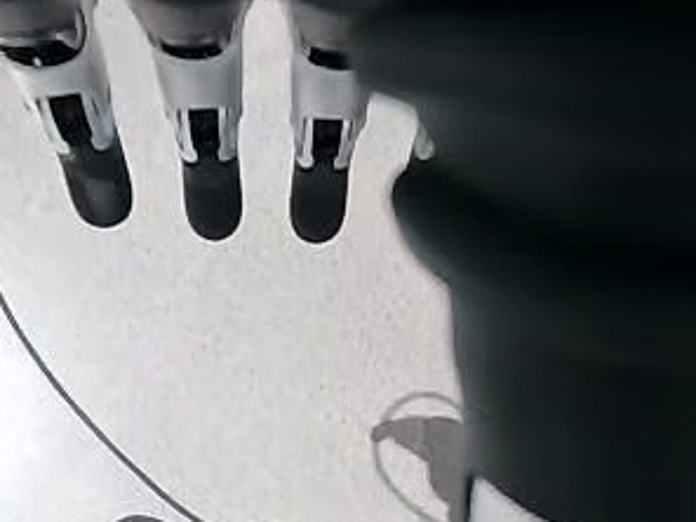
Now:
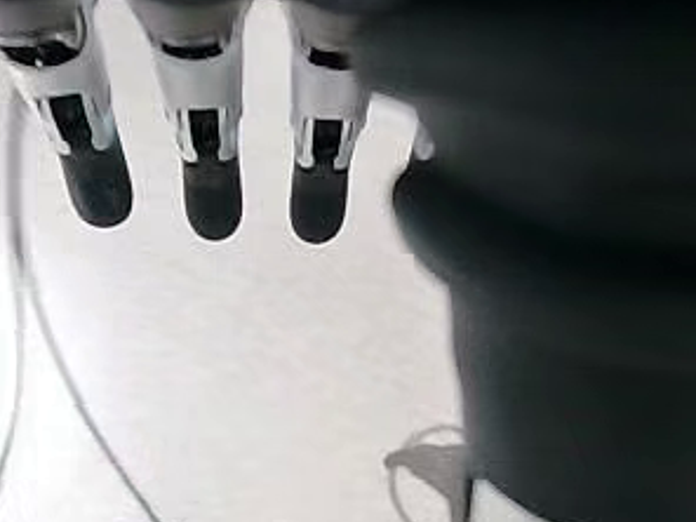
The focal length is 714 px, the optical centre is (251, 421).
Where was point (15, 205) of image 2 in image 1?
out of view
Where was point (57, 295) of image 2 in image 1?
[20, 287]
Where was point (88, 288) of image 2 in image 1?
[49, 277]
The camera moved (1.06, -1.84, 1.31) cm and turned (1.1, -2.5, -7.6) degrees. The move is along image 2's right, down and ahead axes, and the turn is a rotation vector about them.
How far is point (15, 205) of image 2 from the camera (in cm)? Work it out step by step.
Match in image 1: out of view, so can't triangulate
Depth by eye ≈ 62.6 cm
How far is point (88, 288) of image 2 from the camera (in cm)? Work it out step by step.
Match in image 1: (49, 277)
Lens distortion: small
Corrected for the turn = (49, 277) rotated by (-1.1, 2.5, 7.6) degrees = (102, 270)
Shift in y = 270 - 288 = -18 px
Pixels from centre = 270 - 421 = -151 px
Depth = (focal length × move down - pixels from centre × move ahead) / shift = (714 × (-1.84) - (-151) × 1.31) / (-18) = (-1313.76 - (-197.81)) / (-18) = -1115.95 / (-18) = 62.0 cm
